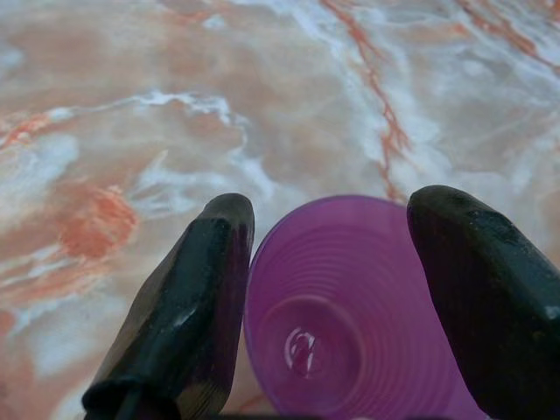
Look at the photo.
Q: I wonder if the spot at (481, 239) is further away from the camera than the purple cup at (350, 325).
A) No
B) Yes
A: A
